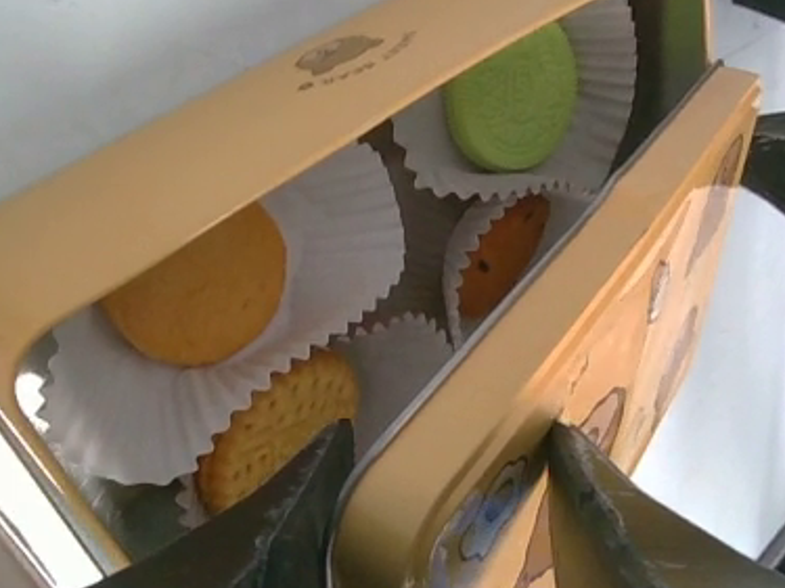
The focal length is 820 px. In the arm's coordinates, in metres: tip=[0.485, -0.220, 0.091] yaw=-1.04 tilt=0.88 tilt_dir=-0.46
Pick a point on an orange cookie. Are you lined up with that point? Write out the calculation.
Orange cookie: at (206, 302)
Going straight down, the gripper lands at: (234, 318)
Error right in the image ≈ -0.007 m
Error up in the image ≈ 0.006 m
Image right, in the arm's axes = (cos(yaw), sin(yaw)) = (cos(-1.04), sin(-1.04)) = (0.506, -0.862)
Image up, in the arm's axes = (-sin(yaw), cos(yaw)) = (0.862, 0.506)
Move = error right · image right + error up · image up = -0.007 · (0.506, -0.862) + 0.006 · (0.862, 0.506) = (0.002, 0.009) m
Target = tip + move = (0.485, -0.220) + (0.002, 0.009) = (0.487, -0.211) m
Distance to move = √(0.002² + 0.009²) = 0.009 m
Lined up (within 0.02 m)? 0.009 < 0.02, so yes
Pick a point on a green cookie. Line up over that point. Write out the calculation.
Green cookie: at (507, 105)
Going straight down, the gripper lands at: (234, 318)
Error right in the image ≈ 0.090 m
Error up in the image ≈ 0.038 m
Image right, in the arm's axes = (cos(yaw), sin(yaw)) = (cos(-1.04), sin(-1.04)) = (0.506, -0.862)
Image up, in the arm's axes = (-sin(yaw), cos(yaw)) = (0.862, 0.506)
Move = error right · image right + error up · image up = 0.090 · (0.506, -0.862) + 0.038 · (0.862, 0.506) = (0.078, -0.058) m
Target = tip + move = (0.485, -0.220) + (0.078, -0.058) = (0.563, -0.278) m
Distance to move = √(0.078² + (-0.058)²) = 0.097 m
Lined up to begin with (within 0.02 m)? 0.097 ≥ 0.02, so no
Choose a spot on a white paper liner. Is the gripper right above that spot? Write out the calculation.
White paper liner: at (601, 30)
Going straight down, the gripper lands at: (234, 318)
Error right in the image ≈ 0.120 m
Error up in the image ≈ 0.057 m
Image right, in the arm's axes = (cos(yaw), sin(yaw)) = (cos(-1.04), sin(-1.04)) = (0.506, -0.862)
Image up, in the arm's axes = (-sin(yaw), cos(yaw)) = (0.862, 0.506)
Move = error right · image right + error up · image up = 0.120 · (0.506, -0.862) + 0.057 · (0.862, 0.506) = (0.110, -0.075) m
Target = tip + move = (0.485, -0.220) + (0.110, -0.075) = (0.595, -0.295) m
Distance to move = √(0.110² + (-0.075)²) = 0.133 m
Lined up (within 0.02 m)? 0.133 ≥ 0.02, so no
